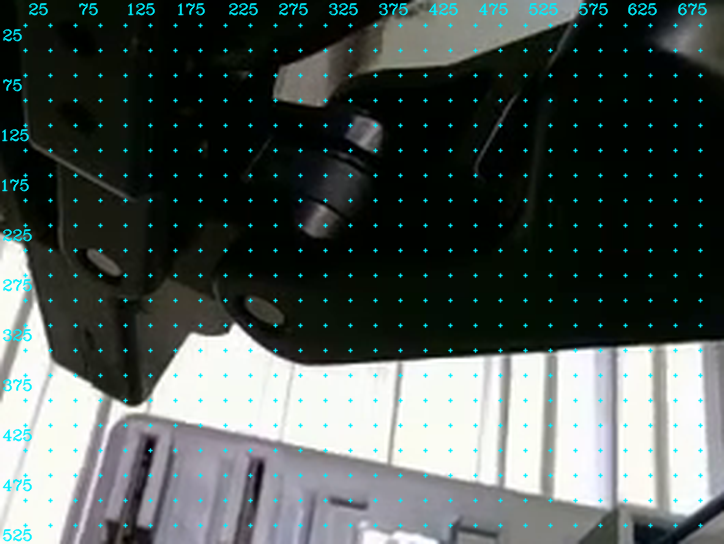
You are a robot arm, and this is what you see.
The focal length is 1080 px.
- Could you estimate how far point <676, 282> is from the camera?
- Approx. 9 cm.
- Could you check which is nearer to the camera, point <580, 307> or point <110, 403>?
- Point <580, 307>.
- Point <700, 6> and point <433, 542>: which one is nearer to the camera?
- Point <700, 6>.
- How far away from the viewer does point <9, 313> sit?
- Approx. 39 cm.
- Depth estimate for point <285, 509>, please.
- Approx. 36 cm.
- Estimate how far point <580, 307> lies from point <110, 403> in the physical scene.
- Approx. 30 cm.
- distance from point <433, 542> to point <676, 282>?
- Approx. 27 cm.
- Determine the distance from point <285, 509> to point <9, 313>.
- Approx. 13 cm.
